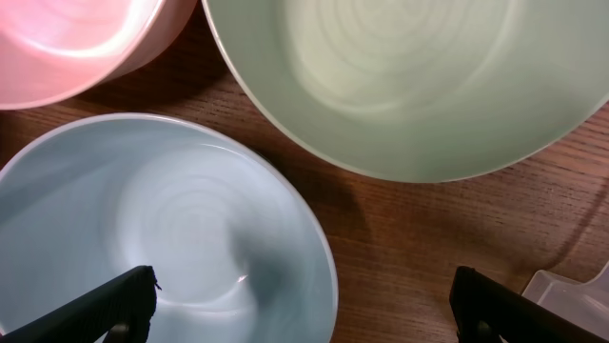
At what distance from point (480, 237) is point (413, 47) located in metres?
0.091

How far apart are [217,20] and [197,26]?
0.050 meters

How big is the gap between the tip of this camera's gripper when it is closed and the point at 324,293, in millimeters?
17

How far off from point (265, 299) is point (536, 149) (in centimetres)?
12.7

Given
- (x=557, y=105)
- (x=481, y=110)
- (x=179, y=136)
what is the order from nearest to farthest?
(x=557, y=105) → (x=481, y=110) → (x=179, y=136)

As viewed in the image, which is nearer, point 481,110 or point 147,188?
point 481,110

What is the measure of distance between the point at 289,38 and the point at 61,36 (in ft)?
0.309

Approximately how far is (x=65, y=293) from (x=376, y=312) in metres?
0.141

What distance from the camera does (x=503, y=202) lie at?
0.138 meters

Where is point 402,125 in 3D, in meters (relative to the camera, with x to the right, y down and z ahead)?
(0.040, -0.019, 0.126)

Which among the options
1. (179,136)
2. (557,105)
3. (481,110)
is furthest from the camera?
(179,136)

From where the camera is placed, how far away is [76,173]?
0.116m

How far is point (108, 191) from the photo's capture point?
0.446 feet

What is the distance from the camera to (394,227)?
14.3cm

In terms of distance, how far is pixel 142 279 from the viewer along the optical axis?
0.088 m

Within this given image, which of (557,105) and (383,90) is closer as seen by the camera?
(557,105)

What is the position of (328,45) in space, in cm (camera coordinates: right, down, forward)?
(0.9, -5.1, 12.3)

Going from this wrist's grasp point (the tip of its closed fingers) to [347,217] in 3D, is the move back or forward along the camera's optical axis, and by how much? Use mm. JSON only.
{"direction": "forward", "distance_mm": 48}

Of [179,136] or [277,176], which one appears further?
[179,136]

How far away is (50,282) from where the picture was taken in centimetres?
12.3

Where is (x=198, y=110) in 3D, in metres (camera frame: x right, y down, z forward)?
(-0.046, -0.027, 0.132)

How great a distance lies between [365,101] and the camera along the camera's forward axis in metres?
0.128

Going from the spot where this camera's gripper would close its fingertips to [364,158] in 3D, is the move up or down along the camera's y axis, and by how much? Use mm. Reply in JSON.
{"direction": "up", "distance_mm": 38}

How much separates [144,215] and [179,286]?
0.132 ft

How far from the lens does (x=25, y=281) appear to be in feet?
0.373

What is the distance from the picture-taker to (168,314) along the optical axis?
0.155m

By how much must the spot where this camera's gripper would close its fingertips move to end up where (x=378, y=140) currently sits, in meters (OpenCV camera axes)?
(0.028, -0.045, 0.018)
